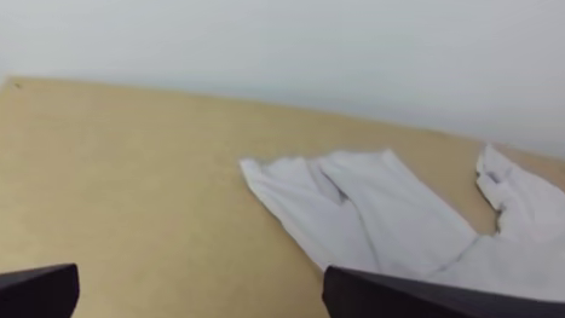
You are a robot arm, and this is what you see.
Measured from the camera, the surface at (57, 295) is 85 mm away.
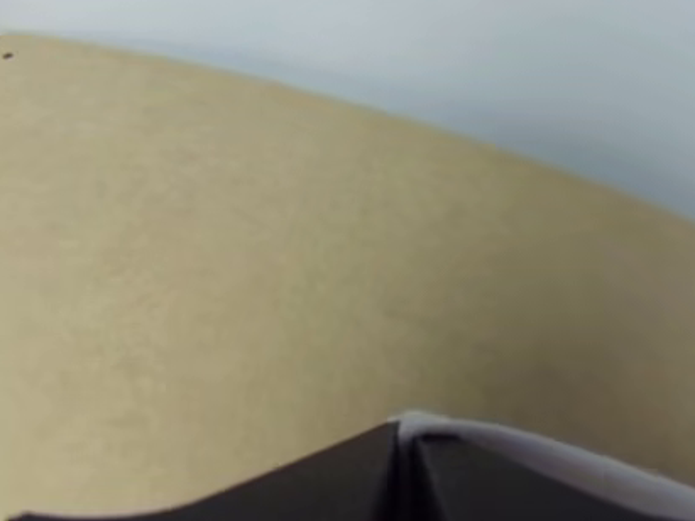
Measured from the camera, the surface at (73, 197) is 249 mm away.
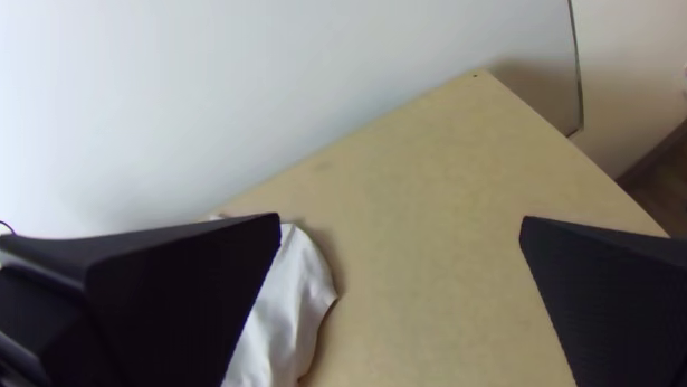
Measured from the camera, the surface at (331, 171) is 595 mm away.
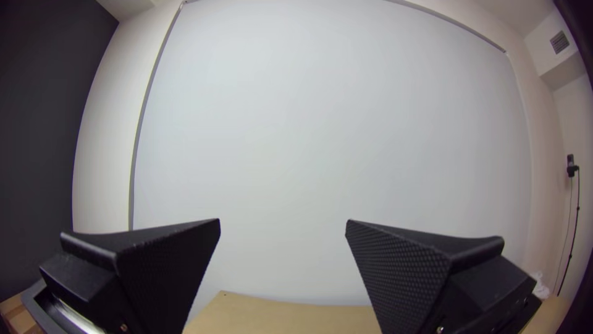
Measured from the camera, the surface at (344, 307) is 527 mm away.
